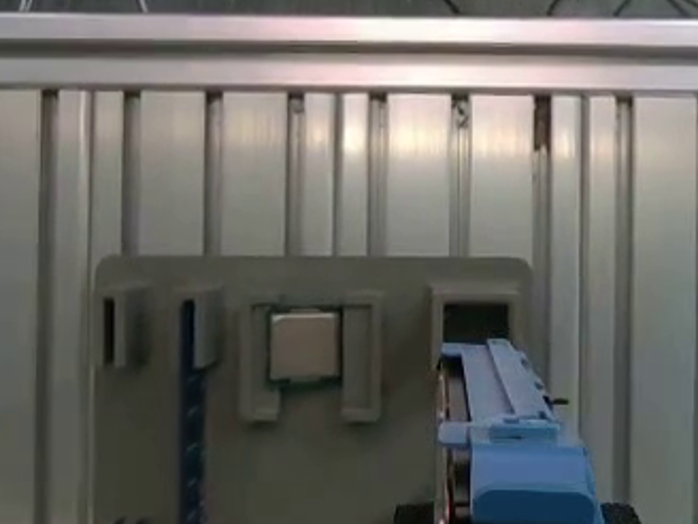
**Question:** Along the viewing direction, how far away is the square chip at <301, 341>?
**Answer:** around 39.8 centimeters

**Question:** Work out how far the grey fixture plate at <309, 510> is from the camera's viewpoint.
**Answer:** around 40.8 centimeters

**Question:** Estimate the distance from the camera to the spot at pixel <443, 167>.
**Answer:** around 40.7 centimeters

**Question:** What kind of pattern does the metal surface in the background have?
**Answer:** Parallel vertical grooves

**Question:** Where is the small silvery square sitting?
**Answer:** It sits between two raised brackets on the grey plate.

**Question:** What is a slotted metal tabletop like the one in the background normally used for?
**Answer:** It is normally used for mounting and clamping equipment or workpieces in place.

